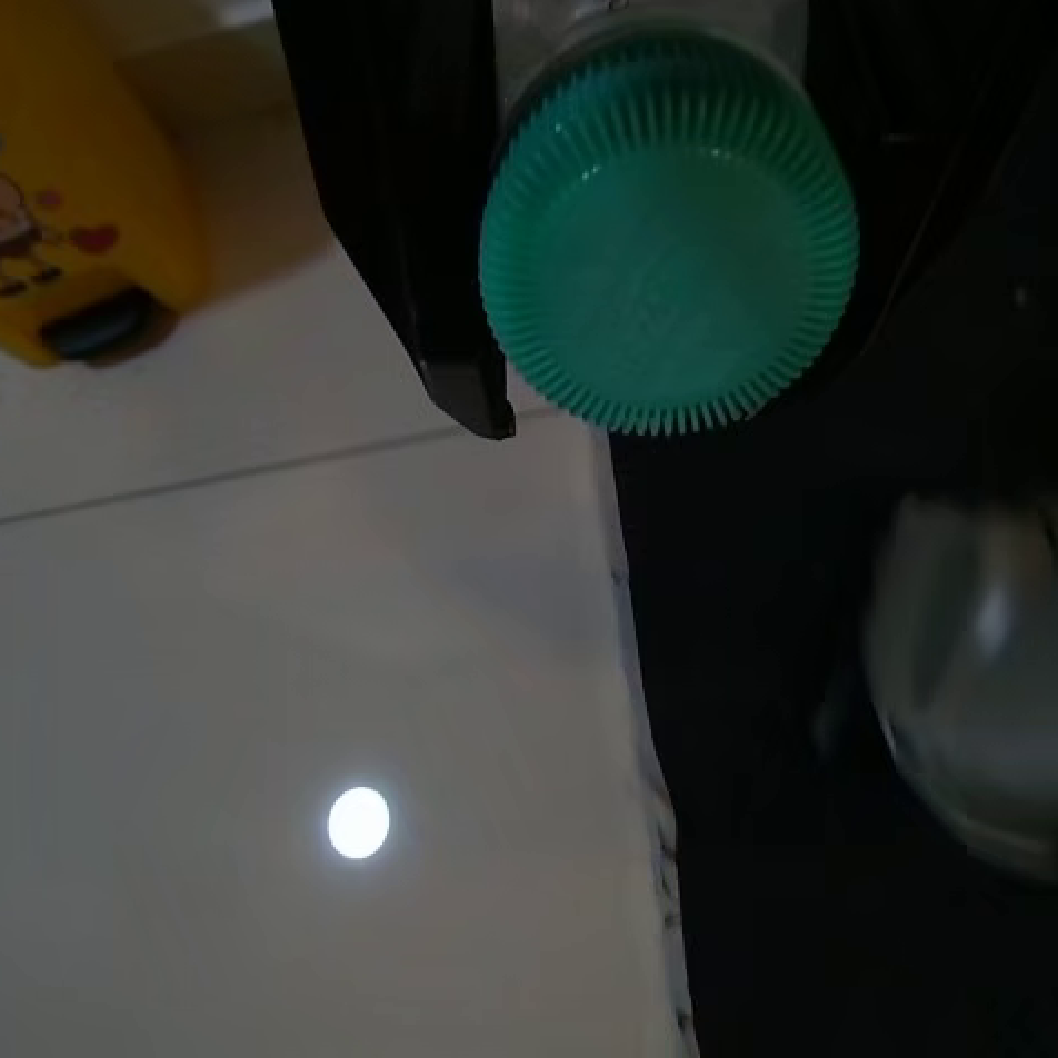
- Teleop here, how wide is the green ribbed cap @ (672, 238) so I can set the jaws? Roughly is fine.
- Looks like 3 centimeters.
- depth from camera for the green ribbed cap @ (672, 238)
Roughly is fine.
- It's roughly 7 centimeters from the lens.
